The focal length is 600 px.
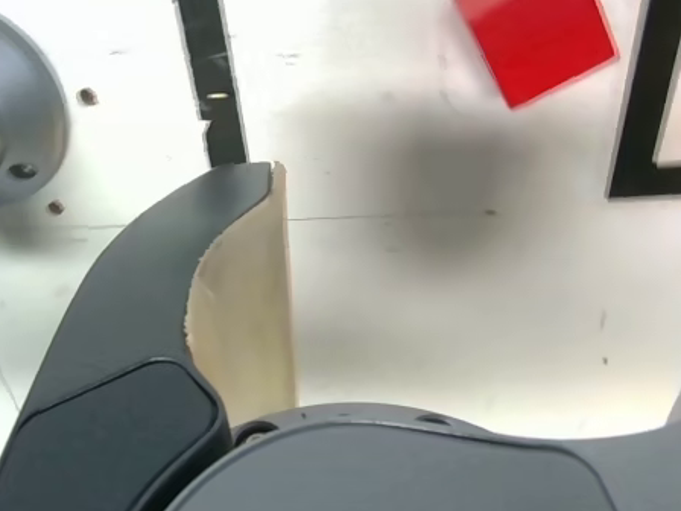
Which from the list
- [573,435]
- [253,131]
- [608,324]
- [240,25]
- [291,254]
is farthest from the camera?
[573,435]

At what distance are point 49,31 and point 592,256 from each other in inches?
11.23

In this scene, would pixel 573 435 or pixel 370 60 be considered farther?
pixel 573 435

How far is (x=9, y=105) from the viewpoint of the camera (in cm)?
25.1

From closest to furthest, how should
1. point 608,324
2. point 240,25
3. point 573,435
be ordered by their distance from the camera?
point 240,25, point 608,324, point 573,435

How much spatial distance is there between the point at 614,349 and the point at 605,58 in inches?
7.63

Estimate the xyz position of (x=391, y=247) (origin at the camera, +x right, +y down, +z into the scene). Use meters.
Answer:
(0.026, -0.005, 0.315)

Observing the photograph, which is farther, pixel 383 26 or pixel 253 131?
pixel 253 131

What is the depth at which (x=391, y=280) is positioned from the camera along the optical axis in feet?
1.07

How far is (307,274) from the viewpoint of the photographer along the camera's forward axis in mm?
327

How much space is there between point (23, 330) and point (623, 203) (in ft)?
1.14

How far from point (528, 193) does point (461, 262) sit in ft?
0.16

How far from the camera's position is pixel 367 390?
0.38 m

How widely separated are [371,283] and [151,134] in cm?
14.1

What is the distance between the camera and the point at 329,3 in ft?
0.80

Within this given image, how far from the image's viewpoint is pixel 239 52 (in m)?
0.26

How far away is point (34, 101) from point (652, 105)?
276 millimetres

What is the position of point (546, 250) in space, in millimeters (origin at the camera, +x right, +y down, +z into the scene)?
(104, -3, 314)

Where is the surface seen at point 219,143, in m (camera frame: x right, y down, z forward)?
(-0.059, -0.054, 0.281)

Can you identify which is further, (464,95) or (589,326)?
(589,326)

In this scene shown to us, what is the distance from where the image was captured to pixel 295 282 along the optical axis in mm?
330

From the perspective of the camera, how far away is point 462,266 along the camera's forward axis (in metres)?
0.32

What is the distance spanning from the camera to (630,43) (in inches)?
9.96
